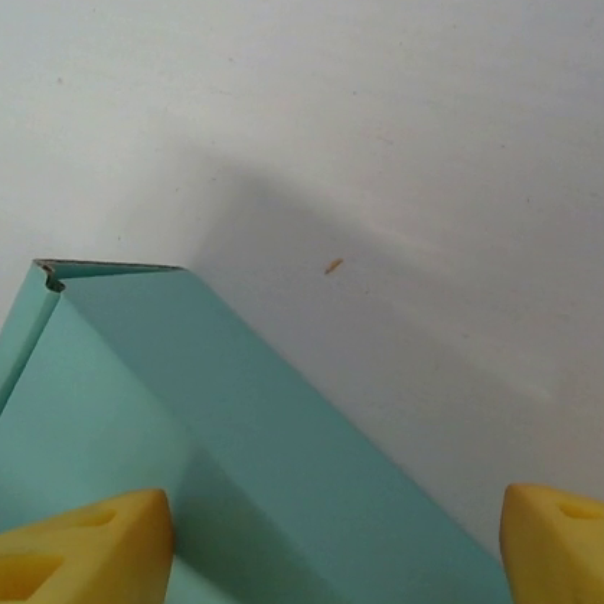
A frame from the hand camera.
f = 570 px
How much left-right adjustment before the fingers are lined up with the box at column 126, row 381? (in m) left 0.036 m
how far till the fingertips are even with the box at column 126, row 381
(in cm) approximately 1.2 cm
